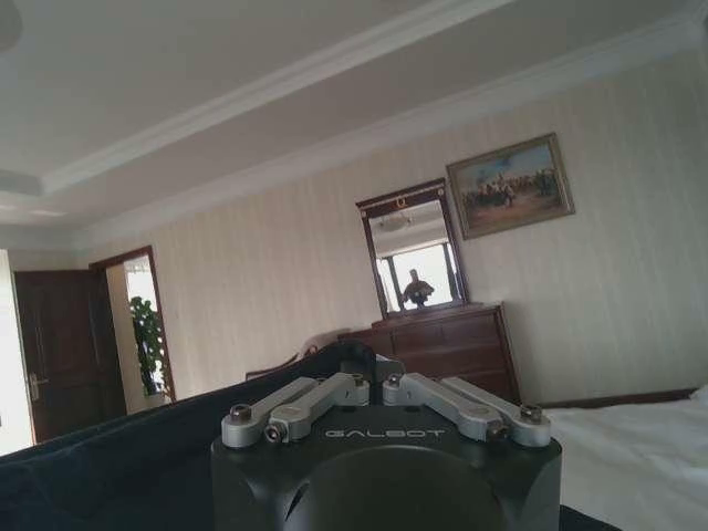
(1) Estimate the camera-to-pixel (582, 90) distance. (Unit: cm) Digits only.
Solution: 305
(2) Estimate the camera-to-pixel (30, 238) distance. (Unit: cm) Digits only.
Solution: 444
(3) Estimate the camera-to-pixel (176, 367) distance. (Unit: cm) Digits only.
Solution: 438
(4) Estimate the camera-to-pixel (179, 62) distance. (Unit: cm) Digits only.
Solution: 247
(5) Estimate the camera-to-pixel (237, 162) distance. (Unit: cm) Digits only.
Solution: 379
